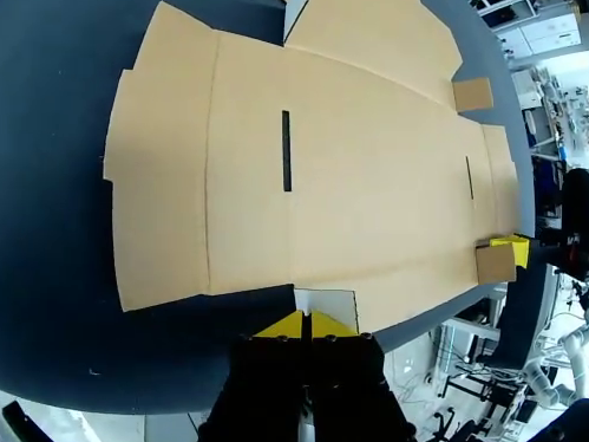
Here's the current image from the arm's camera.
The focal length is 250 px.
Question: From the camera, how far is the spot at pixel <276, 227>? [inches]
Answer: 4.7 inches

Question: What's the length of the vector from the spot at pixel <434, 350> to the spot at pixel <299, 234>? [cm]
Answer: 190.1 centimeters

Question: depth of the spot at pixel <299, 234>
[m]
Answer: 0.124 meters

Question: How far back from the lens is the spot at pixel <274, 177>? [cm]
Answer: 11.9 centimeters

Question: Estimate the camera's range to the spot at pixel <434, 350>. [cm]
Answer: 142.9 centimeters

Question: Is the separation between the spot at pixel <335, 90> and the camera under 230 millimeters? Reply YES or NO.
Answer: YES

